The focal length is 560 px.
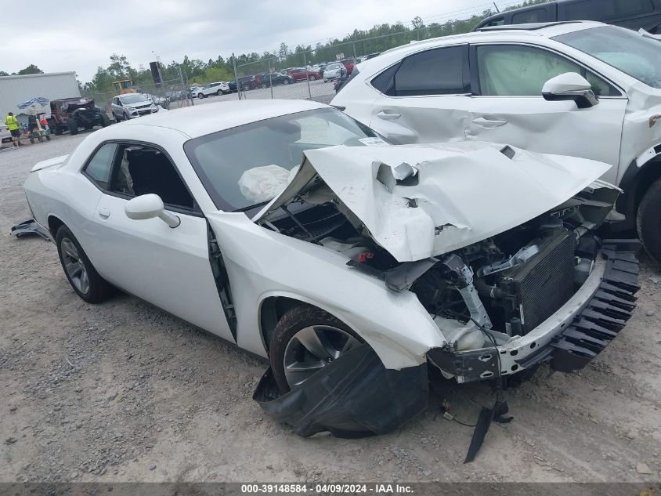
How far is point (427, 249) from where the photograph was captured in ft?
8.41

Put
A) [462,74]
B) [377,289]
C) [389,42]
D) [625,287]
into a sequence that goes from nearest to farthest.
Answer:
[377,289] → [625,287] → [462,74] → [389,42]

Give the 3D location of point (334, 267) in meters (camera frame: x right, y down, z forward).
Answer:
(0.02, 0.10, 2.78)

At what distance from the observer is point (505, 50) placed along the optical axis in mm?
4995

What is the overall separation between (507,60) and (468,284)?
10.2 ft

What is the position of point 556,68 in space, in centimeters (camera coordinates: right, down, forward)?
(186, -148, 466)

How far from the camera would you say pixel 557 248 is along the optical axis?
295 cm

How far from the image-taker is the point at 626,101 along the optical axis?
420 centimetres

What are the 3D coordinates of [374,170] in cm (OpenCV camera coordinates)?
(22, -39, 285)

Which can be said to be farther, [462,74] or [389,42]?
[389,42]

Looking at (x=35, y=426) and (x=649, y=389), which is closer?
(x=649, y=389)

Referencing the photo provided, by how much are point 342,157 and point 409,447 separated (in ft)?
4.94

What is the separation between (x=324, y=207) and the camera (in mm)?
3449

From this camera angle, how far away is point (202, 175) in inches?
138

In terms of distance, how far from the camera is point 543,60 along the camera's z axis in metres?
4.76

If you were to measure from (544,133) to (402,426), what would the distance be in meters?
2.82

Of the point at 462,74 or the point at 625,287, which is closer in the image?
the point at 625,287

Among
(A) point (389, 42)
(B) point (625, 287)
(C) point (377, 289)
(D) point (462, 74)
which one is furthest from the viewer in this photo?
(A) point (389, 42)

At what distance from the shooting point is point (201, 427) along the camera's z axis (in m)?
3.28

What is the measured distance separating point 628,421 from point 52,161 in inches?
216

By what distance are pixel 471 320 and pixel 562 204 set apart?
3.44 ft

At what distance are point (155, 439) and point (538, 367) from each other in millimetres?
2157

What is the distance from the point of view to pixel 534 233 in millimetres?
3202
